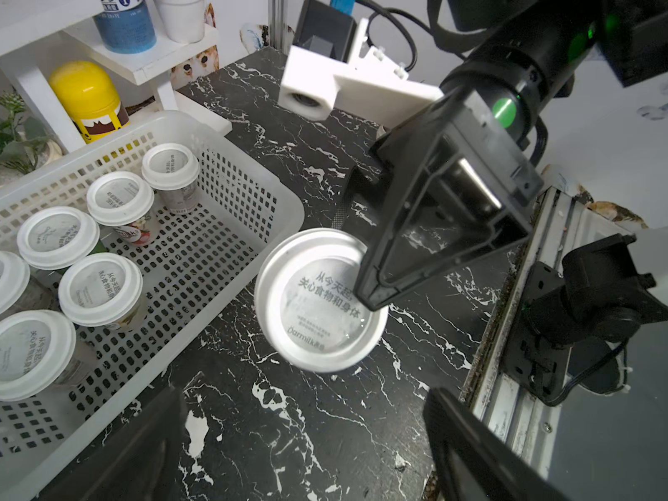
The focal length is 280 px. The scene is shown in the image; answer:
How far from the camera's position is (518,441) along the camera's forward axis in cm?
35.6

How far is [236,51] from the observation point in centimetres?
64.8

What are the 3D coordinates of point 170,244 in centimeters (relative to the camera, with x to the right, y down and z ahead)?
(-23.2, -0.8, 37.6)

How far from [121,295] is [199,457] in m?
0.173

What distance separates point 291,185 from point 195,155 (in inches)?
6.27

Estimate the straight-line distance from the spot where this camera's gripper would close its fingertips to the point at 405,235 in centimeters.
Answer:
9.5

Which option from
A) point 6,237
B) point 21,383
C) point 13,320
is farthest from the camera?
point 6,237

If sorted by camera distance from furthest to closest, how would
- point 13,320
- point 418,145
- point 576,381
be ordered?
point 576,381
point 13,320
point 418,145

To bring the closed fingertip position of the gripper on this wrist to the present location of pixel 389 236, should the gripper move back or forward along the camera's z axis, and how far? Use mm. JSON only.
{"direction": "forward", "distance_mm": 47}

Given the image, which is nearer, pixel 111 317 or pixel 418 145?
pixel 418 145

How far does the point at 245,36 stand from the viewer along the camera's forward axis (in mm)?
652

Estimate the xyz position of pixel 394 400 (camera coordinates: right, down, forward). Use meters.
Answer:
(0.070, 0.168, 0.348)

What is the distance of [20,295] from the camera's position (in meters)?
0.246

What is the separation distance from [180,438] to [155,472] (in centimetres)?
1.3

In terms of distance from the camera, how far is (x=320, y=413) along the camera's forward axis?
323 millimetres

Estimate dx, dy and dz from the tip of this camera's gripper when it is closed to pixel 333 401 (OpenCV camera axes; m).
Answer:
(0.007, 0.116, 0.237)

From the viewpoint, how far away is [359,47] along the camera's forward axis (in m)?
0.157

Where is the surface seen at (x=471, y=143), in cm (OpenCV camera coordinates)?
(6.4, -4.7, 13.8)

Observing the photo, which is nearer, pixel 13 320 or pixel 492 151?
pixel 492 151

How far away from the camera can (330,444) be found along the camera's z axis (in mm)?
311

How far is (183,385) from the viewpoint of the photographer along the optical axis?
30.5 cm

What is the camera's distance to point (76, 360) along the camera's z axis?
25.3 cm

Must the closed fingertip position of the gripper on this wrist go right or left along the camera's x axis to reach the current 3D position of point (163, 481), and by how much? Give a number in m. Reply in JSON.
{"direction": "left", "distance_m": 0.041}

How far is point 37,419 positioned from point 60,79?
1.191 feet

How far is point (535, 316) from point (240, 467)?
1.346 feet

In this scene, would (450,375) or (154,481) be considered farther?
(450,375)

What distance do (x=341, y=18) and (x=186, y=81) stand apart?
0.575m
